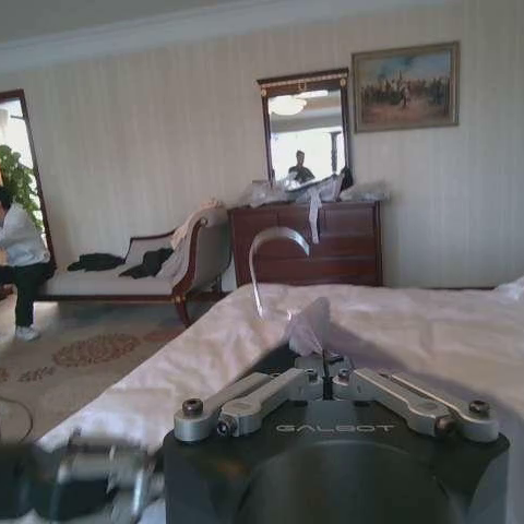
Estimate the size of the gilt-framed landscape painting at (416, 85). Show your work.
Actual size ~ 78.4 cm
Edge pixels: (354, 90), (457, 83)
Size in the image = sqrt((457 - 354)**2 + (90 - 83)**2) = 103 px
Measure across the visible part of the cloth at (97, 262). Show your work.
Actual size ~ 47.9 cm
Edge pixels: (73, 262), (123, 262)
Size in the image = 123 - 73 = 50 px
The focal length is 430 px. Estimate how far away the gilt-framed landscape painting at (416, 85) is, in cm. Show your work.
Distance from the camera = focal length * actual size / size in the image = 430 * 78.4 / 103 = 327.3 cm
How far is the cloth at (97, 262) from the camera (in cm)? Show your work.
Distance from the camera = focal length * actual size / size in the image = 430 * 47.9 / 50 = 411.9 cm
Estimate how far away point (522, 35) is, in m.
3.11
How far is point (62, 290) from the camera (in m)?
3.57
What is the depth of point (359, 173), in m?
3.57
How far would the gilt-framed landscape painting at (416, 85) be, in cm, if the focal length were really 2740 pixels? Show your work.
Distance from the camera = focal length * actual size / size in the image = 2740 * 78.4 / 103 = 2085.6 cm
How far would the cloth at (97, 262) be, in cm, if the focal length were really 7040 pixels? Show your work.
Distance from the camera = focal length * actual size / size in the image = 7040 * 47.9 / 50 = 6744.3 cm
